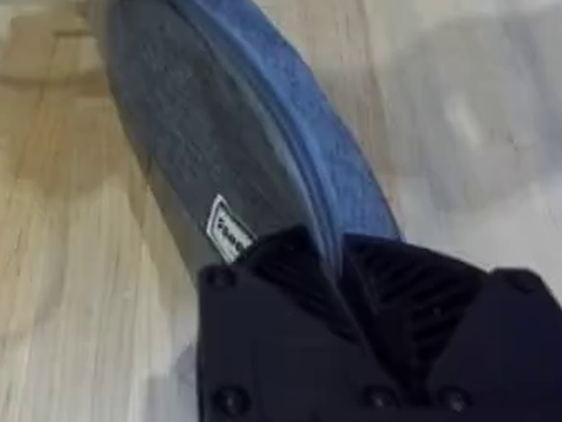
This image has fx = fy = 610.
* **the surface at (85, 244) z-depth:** 0.289 metres
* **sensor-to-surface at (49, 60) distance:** 0.339 metres
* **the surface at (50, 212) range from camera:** 0.294 metres
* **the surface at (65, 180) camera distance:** 0.304 metres
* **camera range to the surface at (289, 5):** 0.395 metres
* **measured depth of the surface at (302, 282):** 0.166 metres
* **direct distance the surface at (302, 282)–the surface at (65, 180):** 0.184 metres
